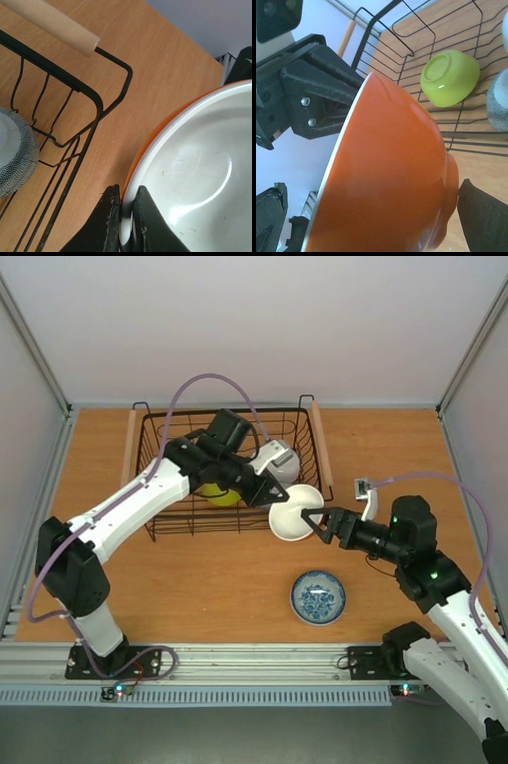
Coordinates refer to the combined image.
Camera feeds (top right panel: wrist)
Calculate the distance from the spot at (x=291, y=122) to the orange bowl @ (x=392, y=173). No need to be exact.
~0.13 m
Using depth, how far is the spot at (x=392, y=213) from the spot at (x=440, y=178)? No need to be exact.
~0.03 m
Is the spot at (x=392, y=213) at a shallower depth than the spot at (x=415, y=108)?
yes
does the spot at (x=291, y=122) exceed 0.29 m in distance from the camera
no
